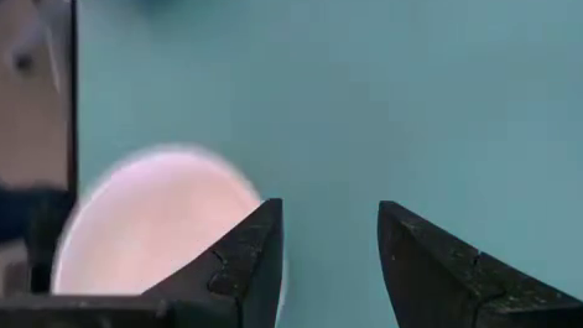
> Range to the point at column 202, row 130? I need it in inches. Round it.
14 in.
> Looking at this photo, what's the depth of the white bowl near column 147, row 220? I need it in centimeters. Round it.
30 cm.
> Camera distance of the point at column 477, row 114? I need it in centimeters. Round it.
27 cm.
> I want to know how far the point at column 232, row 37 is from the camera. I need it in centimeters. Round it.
36 cm.
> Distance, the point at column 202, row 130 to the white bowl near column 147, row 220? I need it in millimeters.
90 mm.
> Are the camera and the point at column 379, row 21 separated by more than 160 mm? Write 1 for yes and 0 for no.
1
